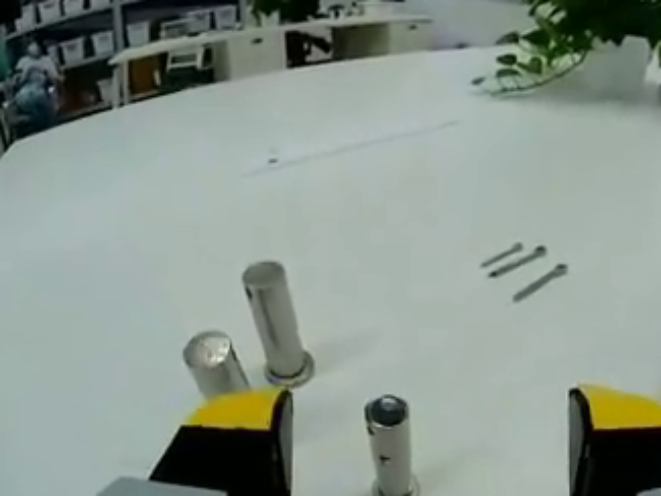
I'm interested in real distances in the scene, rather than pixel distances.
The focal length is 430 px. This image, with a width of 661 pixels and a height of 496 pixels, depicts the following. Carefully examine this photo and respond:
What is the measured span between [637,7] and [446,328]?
707mm

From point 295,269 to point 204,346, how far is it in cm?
15.2

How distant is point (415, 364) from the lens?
0.22 m

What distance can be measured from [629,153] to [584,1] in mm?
367

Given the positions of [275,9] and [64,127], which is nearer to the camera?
[64,127]

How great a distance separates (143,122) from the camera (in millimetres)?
722

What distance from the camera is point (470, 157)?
1.462 ft

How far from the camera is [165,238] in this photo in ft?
1.17

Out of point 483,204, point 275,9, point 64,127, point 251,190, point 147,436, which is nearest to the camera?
point 147,436

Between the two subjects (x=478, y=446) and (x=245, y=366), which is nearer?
(x=478, y=446)

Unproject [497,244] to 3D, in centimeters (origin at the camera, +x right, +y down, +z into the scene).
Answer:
(12.3, -0.1, 30.2)

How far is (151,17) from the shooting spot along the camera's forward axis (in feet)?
13.83

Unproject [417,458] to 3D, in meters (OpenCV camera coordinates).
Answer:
(0.034, 0.094, 0.173)

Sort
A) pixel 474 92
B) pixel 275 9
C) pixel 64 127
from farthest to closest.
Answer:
1. pixel 275 9
2. pixel 64 127
3. pixel 474 92

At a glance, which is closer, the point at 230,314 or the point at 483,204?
the point at 230,314

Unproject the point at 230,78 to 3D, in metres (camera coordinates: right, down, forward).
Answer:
(-0.730, -1.139, 2.769)

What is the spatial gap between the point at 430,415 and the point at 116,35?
209.37 inches

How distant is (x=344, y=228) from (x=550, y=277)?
163 mm

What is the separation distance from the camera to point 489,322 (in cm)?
23.8

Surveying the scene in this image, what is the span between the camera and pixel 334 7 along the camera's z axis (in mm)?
3634

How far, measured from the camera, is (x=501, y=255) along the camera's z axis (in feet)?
0.95

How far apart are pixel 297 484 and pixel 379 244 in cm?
19.3

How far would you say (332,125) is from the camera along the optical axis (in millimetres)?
586
